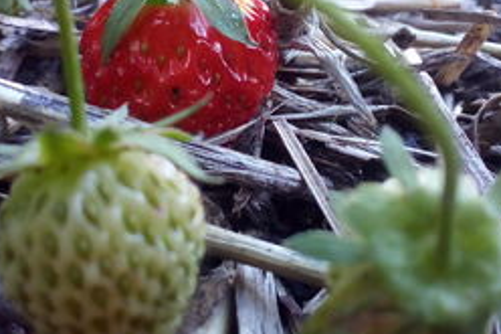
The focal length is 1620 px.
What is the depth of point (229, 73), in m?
0.206
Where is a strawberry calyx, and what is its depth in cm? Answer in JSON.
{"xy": [110, 144], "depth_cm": 15.9}
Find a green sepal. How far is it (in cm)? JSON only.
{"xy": [126, 15], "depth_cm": 20.2}
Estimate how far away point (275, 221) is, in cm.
20.2
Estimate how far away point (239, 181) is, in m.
0.198
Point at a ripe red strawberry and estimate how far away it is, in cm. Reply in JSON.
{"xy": [182, 61], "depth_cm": 20.3}
